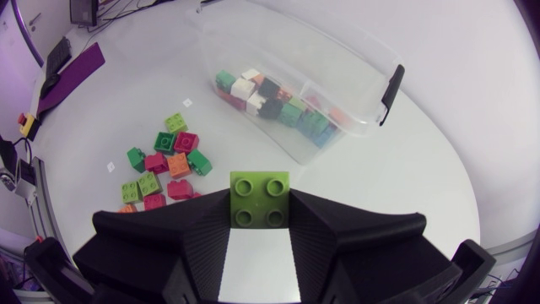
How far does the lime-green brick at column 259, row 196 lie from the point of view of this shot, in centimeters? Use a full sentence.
In this image, the depth of the lime-green brick at column 259, row 196 is roughly 9 cm.
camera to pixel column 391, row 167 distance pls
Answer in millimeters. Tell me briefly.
Pixel column 391, row 167 sits 322 mm from the camera.
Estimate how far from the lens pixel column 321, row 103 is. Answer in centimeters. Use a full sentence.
Pixel column 321, row 103 lies at roughly 15 cm from the camera.
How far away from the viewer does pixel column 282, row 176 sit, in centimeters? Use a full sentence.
From the viewpoint of this photo, pixel column 282, row 176 is 10 cm away.
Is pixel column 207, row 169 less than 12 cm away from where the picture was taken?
no
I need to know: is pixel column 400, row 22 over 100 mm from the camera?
yes
